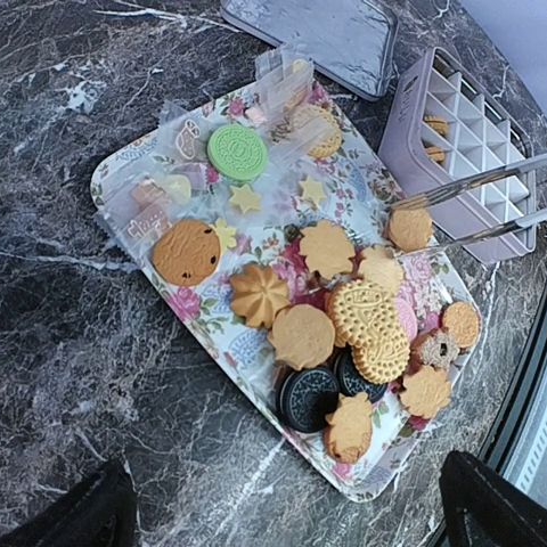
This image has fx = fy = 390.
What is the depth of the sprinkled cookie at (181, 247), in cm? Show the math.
Physical size ≈ 3.8 cm
Edges: (166, 232), (210, 275)
Size in pixels = √((210 − 166)² + (275 − 232)²) = 62 px
Distance = focal length × physical size / size in pixels = 390 × 3.8 / 62 = 23.9 cm
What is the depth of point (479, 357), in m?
0.35
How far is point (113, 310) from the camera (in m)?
0.22
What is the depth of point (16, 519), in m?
0.16
